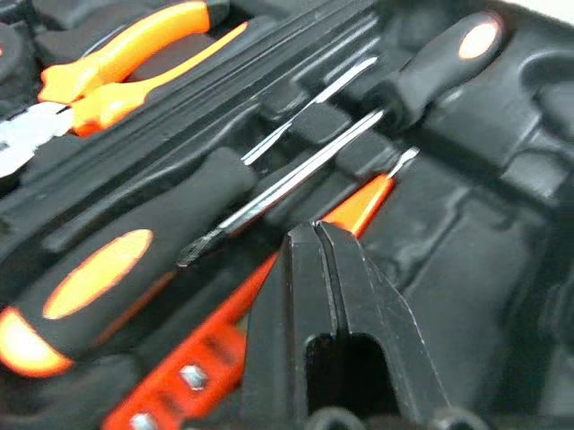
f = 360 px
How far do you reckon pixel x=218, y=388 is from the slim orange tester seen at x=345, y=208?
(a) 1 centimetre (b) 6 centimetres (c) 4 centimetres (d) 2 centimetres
b

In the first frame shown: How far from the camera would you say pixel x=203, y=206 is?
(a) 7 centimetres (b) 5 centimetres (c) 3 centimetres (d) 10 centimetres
d

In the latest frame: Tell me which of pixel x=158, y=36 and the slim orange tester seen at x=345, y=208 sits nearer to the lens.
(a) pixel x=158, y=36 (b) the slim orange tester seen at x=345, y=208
b

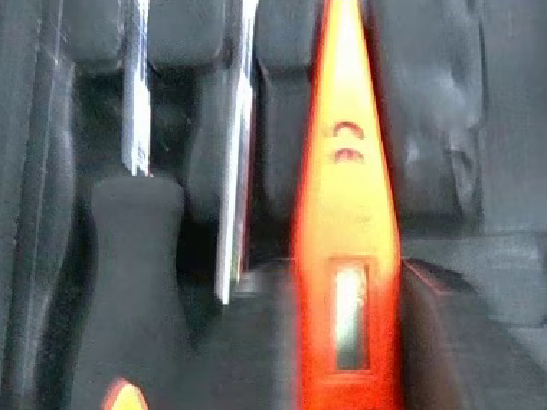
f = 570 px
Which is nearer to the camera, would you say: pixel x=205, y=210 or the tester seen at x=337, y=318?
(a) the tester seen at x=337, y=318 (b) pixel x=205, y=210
a

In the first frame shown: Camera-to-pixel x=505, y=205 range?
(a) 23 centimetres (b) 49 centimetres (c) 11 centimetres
c

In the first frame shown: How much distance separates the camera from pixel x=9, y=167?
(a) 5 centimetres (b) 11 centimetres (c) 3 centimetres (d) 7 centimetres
b

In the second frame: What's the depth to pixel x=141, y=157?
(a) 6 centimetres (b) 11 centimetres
b

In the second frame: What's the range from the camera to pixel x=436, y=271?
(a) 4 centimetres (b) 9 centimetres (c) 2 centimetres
b

